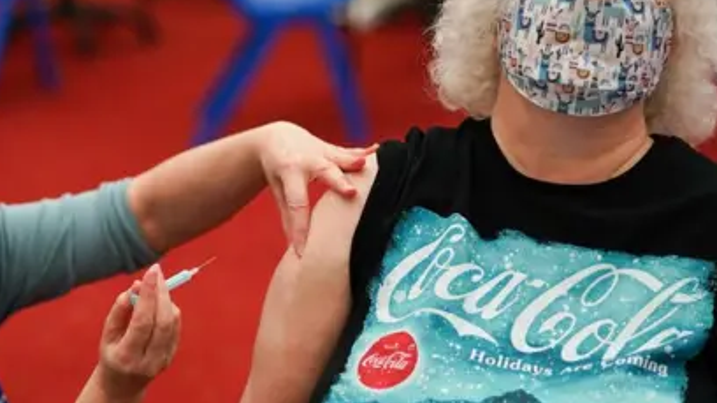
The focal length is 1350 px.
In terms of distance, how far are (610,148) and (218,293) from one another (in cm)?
215

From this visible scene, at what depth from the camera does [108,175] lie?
181 inches

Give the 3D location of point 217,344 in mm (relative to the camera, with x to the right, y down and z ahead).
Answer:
(-353, 355, 3368)

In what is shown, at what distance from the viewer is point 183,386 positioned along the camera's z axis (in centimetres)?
316

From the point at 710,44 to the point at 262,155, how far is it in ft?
1.91

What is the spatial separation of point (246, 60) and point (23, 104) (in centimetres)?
119

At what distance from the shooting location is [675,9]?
1686 millimetres

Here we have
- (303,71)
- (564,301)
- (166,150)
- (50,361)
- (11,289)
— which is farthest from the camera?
(303,71)

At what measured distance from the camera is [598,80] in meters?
1.61

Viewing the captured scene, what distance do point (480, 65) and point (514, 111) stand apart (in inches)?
4.1

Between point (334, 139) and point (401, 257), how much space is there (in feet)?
11.1

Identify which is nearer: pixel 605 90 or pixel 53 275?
pixel 605 90

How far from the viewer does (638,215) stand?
1590 millimetres

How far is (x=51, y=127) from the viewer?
5.22 metres

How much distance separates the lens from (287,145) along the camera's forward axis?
1.72m

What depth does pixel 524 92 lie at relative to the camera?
166cm

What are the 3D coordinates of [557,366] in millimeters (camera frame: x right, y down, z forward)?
(224, 186, 1549)

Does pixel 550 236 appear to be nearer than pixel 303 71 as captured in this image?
Yes

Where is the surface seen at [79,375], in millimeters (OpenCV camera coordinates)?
(-667, 417, 3219)

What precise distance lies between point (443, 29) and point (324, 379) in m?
0.51

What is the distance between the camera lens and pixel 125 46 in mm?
6503

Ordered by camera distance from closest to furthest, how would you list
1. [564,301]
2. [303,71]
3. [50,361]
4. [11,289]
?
[564,301], [11,289], [50,361], [303,71]

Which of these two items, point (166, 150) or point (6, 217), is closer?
point (6, 217)
